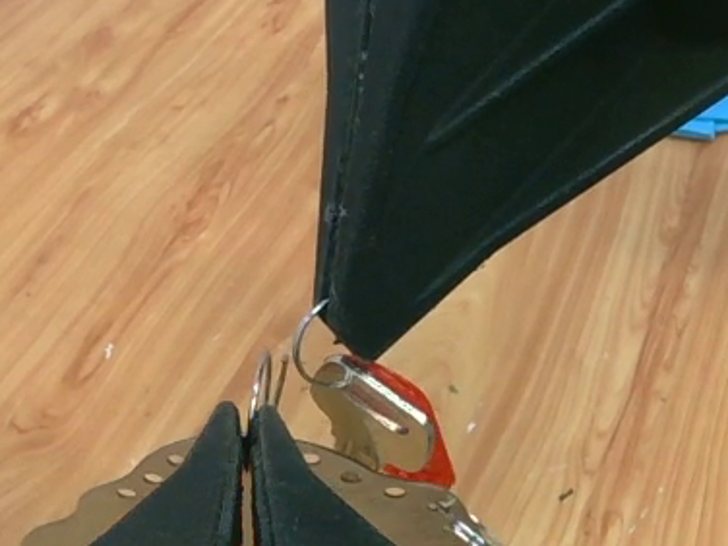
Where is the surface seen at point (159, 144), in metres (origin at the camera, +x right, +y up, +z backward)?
(-0.156, 0.098, -0.625)

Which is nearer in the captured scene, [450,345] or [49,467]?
[49,467]

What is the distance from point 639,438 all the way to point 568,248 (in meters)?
0.137

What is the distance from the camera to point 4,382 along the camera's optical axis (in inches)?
18.94

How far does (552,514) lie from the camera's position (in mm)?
429

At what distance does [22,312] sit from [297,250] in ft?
0.601

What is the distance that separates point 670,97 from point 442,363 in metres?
0.359

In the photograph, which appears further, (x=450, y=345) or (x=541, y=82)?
(x=450, y=345)

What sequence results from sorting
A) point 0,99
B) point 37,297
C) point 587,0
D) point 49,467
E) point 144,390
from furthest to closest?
point 0,99, point 37,297, point 144,390, point 49,467, point 587,0

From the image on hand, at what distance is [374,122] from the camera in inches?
4.92

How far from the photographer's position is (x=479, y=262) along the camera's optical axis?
0.142 metres

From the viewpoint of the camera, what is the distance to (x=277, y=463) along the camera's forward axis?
0.360ft

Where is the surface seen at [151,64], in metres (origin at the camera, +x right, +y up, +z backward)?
(-0.179, 0.175, -0.692)

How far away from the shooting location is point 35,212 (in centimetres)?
57.8

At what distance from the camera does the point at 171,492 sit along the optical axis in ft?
0.317

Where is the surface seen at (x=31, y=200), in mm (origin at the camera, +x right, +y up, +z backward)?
(-242, 53, -586)

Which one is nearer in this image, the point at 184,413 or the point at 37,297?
the point at 184,413

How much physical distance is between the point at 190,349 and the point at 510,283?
0.654 ft

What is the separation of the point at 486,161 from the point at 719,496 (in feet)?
1.189

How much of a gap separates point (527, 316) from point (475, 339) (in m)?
0.036

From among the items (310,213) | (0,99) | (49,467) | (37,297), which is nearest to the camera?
(49,467)

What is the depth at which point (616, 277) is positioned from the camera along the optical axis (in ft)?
1.742

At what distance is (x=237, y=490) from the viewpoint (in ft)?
0.334
